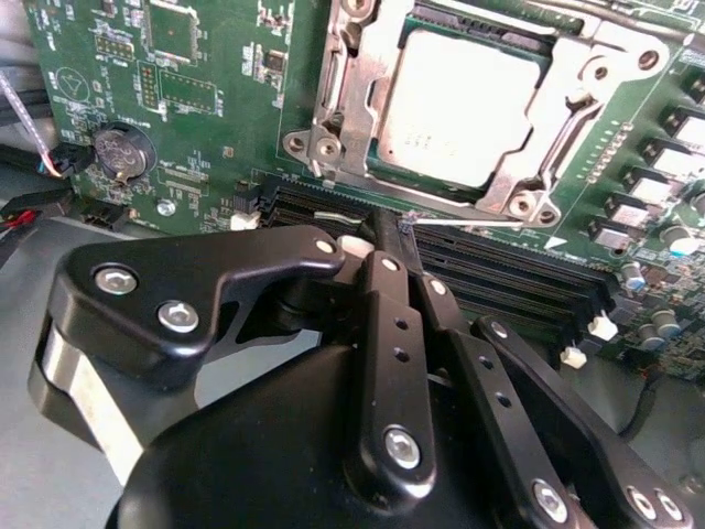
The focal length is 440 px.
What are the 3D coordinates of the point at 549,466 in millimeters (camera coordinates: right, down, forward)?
(32, 33, 70)

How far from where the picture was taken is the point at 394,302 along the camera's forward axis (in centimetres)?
9.9

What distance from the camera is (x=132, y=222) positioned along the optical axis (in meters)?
0.198

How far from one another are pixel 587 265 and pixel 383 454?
0.465 ft

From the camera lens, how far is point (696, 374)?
19.8cm

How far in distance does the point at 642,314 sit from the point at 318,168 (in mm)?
146

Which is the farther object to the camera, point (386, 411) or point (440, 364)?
point (440, 364)

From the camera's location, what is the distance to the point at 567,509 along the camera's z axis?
0.207 feet

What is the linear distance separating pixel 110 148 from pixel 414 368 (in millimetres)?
148

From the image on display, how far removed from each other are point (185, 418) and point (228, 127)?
12.0 cm

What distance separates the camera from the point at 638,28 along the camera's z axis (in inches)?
4.52

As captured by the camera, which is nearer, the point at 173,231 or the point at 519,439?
the point at 519,439

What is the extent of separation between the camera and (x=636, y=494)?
0.077 m

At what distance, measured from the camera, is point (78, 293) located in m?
0.067

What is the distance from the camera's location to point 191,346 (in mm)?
68

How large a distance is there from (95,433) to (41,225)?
0.522 feet

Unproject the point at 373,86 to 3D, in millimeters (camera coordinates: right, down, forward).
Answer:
(7, -53, 132)

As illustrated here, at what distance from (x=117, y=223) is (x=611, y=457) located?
19.4 cm

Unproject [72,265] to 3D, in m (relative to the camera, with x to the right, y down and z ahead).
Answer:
(-0.046, 0.001, 0.071)

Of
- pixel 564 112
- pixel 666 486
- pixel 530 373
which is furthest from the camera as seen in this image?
pixel 564 112

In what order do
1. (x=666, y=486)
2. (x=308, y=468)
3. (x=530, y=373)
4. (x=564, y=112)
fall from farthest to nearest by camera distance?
(x=564, y=112) → (x=530, y=373) → (x=666, y=486) → (x=308, y=468)

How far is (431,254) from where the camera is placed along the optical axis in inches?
6.89

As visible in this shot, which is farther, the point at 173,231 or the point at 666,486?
the point at 173,231
